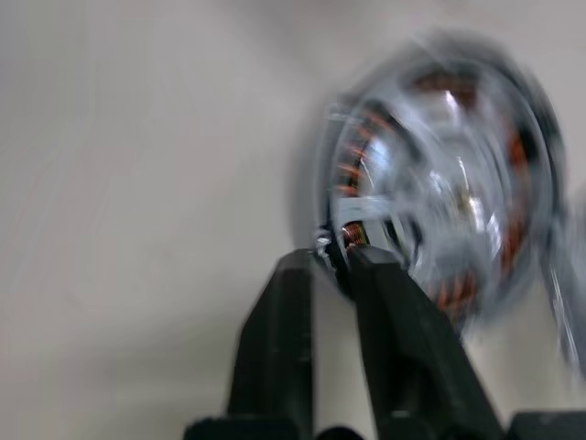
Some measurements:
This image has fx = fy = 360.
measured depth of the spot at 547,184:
13 centimeters
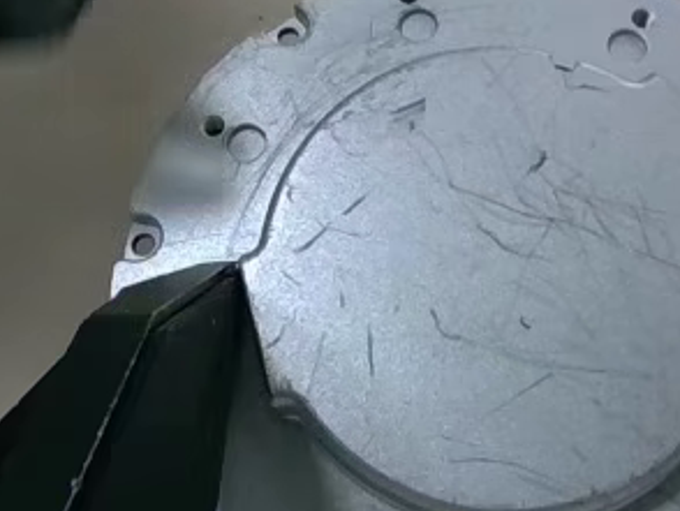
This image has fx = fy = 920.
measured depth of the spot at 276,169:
10 centimeters
